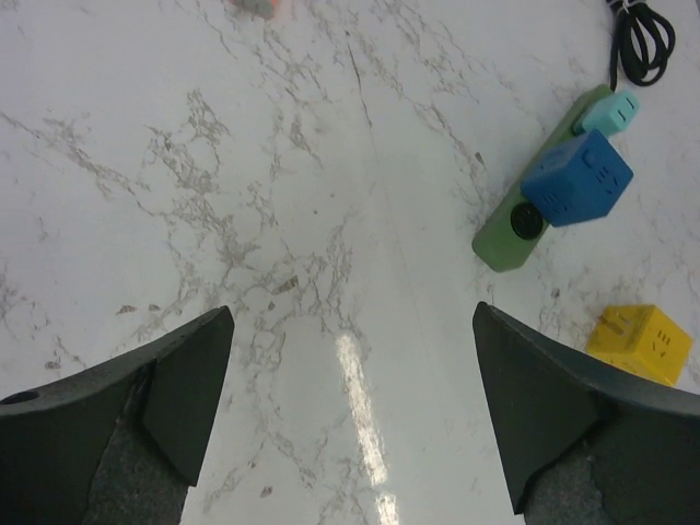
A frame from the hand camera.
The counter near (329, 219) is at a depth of 15 inches.
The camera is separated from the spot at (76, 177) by 13 inches.
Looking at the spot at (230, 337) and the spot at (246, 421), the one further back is the spot at (246, 421).
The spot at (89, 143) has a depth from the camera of 13 inches.
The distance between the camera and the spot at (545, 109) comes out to 19 inches.
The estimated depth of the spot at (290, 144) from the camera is 15 inches.
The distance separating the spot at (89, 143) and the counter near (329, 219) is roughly 8 inches.
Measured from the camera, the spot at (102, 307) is 13 inches away.
